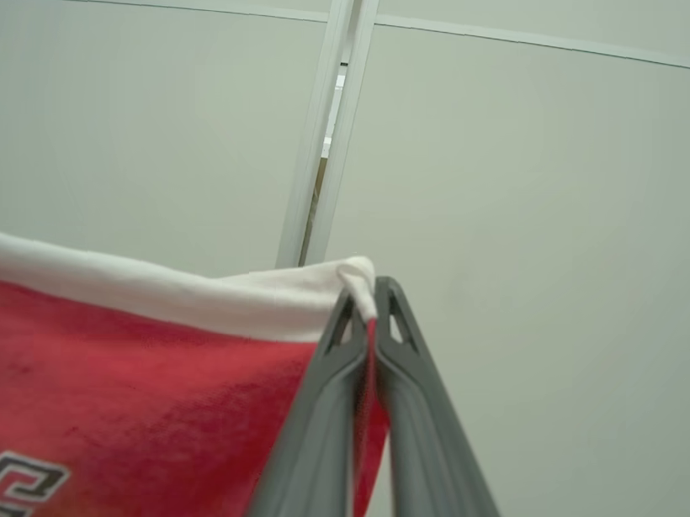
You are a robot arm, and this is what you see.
**How far is the point at (227, 67) from me, looking through this camera?**
~30 inches

**Depth reading at the point at (458, 60)?**
~28 inches

**Let me know the depth of the point at (388, 27).**
~29 inches

**what is distance of the point at (241, 260) to the camera**
~29 inches

**For this image, determine the depth of the point at (496, 124).**
~27 inches

**In this photo, does the point at (297, 66) lie less than 40 inches from the point the shot was taken from? Return a boolean.**
True

